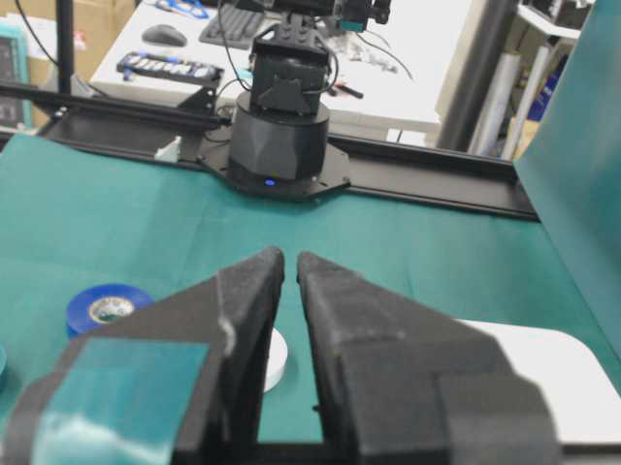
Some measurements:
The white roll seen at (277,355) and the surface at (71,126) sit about twenty-one inches from each other.
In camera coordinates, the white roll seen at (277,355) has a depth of twenty inches.
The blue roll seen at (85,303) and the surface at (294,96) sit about fifteen inches from each other.
